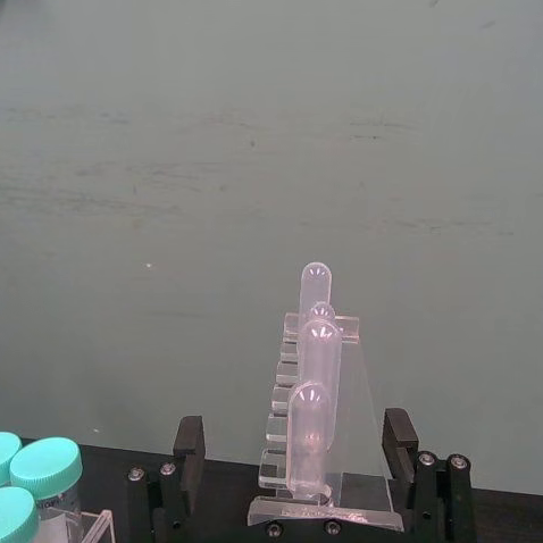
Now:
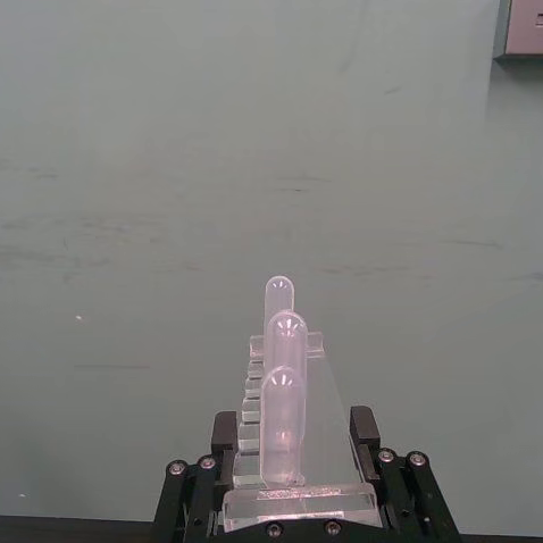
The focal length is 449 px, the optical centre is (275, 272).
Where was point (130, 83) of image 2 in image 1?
[202, 23]
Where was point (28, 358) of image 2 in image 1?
[100, 302]
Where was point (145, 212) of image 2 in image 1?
[215, 160]
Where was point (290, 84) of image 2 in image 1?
[371, 22]
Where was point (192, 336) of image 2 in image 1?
[257, 287]
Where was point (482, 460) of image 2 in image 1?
out of view
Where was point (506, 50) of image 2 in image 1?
out of view
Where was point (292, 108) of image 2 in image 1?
[372, 49]
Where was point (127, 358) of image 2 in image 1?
[193, 306]
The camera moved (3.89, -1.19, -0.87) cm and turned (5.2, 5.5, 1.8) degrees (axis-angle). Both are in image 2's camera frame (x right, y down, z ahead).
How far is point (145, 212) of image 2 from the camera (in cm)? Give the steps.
Same point in image 1: (215, 160)
Lens distortion: small
Without the rotation = (215, 160) rotated by (-5.2, -5.5, -1.8) degrees = (169, 203)
Shift in x = 169 - 145 = 24 px
Pixels from centre = 169 - 275 = -106 px
Depth = (focal length * move right - pixels from centre * move ahead) / shift = (449 * 3.89 - (-106) * (-0.87)) / 24 = (1746.61 - 92.22) / 24 = 1654.39 / 24 = 68.9 cm
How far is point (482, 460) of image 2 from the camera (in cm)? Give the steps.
Same point in image 1: out of view, so can't triangulate
Estimated depth ≈ 77.3 cm
